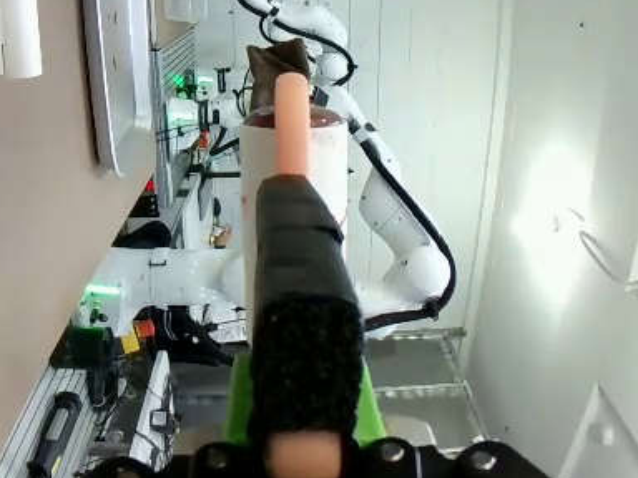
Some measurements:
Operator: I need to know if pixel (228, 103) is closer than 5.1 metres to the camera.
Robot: Yes.
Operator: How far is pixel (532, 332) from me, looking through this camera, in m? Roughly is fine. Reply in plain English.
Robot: The z-distance from the camera to pixel (532, 332) is 3.4 metres.
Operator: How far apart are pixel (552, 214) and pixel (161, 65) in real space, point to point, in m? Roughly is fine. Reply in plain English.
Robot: The vector from pixel (552, 214) to pixel (161, 65) has a length of 2.3 metres.
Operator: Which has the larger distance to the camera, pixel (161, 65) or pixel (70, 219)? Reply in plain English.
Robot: Of pixel (161, 65) and pixel (70, 219), the camera is farther from pixel (161, 65).
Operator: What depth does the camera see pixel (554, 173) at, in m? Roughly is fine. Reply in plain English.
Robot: Pixel (554, 173) lies at roughly 3.2 metres from the camera.
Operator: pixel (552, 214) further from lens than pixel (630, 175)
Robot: Yes.
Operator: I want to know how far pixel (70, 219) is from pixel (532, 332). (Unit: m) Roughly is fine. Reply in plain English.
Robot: Taking depth into account, pixel (70, 219) and pixel (532, 332) are 3.2 metres apart.
